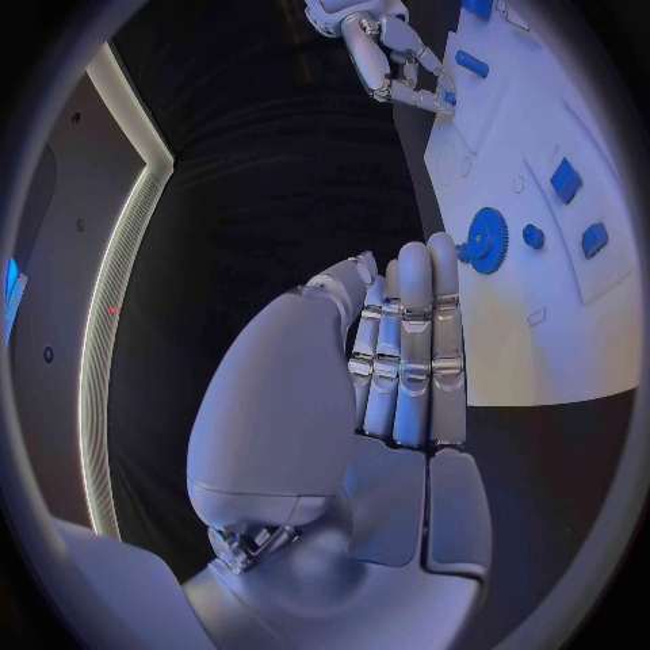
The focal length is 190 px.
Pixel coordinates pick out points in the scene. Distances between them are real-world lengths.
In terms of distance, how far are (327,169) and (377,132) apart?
0.28 metres

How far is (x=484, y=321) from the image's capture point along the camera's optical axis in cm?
17.9

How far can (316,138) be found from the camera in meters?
0.69

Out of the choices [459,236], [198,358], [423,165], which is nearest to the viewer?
[459,236]

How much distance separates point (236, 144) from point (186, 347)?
0.90 metres

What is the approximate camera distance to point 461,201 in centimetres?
20.3

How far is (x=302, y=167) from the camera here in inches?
28.03

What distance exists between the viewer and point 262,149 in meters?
0.74

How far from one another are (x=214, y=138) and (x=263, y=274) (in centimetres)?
85.1

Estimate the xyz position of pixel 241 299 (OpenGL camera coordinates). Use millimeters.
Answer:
(-356, 85, -711)

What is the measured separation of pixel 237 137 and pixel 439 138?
1045 millimetres

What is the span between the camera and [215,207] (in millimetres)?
779

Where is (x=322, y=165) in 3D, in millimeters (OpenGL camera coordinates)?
(-25, 559, -700)

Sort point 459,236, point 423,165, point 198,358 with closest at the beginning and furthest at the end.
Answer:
point 459,236, point 423,165, point 198,358

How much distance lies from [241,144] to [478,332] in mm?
1170

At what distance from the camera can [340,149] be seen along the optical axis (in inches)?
26.93

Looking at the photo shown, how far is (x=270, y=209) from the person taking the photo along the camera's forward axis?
2.413 ft

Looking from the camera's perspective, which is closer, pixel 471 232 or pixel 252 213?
pixel 471 232

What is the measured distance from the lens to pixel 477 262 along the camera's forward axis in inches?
6.61

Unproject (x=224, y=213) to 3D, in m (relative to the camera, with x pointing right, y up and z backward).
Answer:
(-0.515, 0.444, -0.770)

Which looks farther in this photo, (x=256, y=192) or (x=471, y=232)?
(x=256, y=192)

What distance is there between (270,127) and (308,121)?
0.20 metres

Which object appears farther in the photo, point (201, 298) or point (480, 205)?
point (201, 298)
